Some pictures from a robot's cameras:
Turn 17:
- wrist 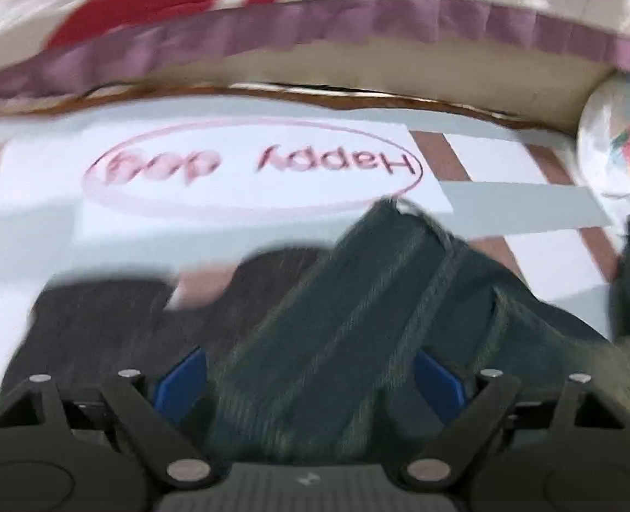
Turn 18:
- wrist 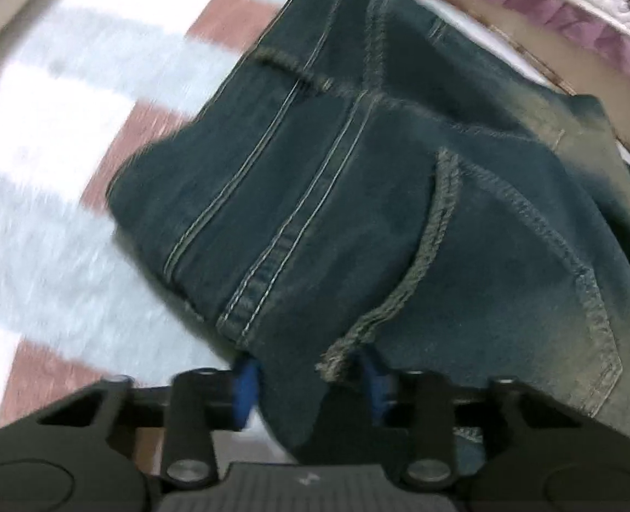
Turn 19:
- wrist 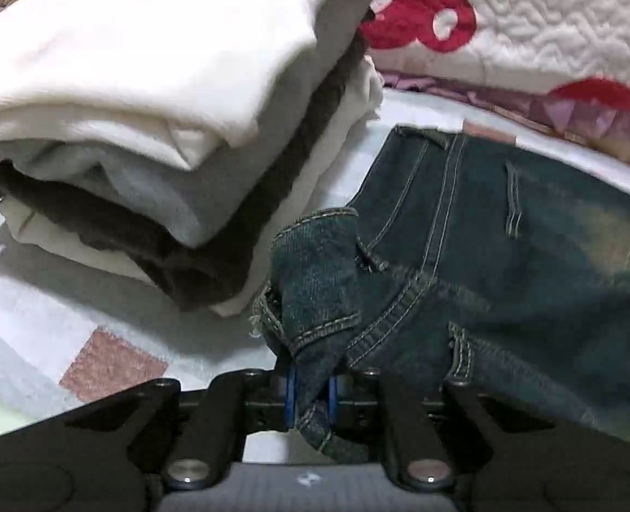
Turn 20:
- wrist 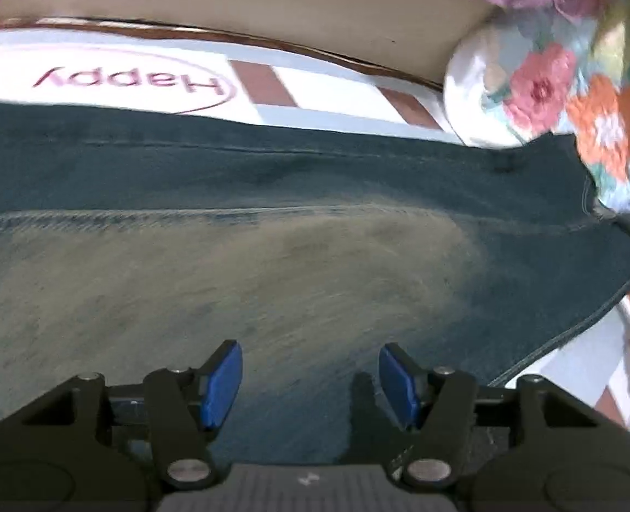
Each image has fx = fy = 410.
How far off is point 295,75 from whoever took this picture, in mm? 358 mm
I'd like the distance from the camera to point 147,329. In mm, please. 148 mm
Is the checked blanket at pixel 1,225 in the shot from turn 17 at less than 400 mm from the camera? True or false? True
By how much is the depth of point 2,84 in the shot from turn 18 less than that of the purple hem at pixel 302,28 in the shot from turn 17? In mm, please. 141 mm
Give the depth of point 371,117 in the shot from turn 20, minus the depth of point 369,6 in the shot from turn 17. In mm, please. 76 mm
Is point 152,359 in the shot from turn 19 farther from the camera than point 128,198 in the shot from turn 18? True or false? True
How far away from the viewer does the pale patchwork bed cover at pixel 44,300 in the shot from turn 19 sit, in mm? 305 mm
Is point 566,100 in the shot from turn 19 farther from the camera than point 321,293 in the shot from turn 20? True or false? True
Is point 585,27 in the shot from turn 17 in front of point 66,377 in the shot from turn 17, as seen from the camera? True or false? False
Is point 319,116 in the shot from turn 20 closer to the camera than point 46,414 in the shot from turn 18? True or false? False
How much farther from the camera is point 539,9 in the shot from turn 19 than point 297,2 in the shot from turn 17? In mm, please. 84 mm
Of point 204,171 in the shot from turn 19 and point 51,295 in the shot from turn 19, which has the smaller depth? Point 204,171 in the shot from turn 19
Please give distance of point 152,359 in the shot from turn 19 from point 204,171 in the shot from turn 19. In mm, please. 146 mm
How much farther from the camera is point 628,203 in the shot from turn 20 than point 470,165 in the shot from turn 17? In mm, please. 127 mm
